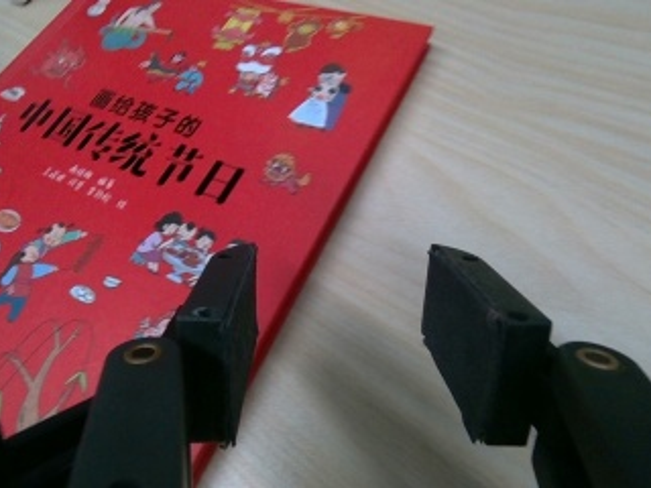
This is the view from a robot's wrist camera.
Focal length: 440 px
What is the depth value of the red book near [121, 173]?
15.3 cm

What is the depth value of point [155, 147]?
15.7 cm

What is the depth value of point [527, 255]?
13.4 cm

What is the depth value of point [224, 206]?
14.1 cm

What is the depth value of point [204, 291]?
7.5 cm

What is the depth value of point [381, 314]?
13.1 cm

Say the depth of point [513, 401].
7.2 cm

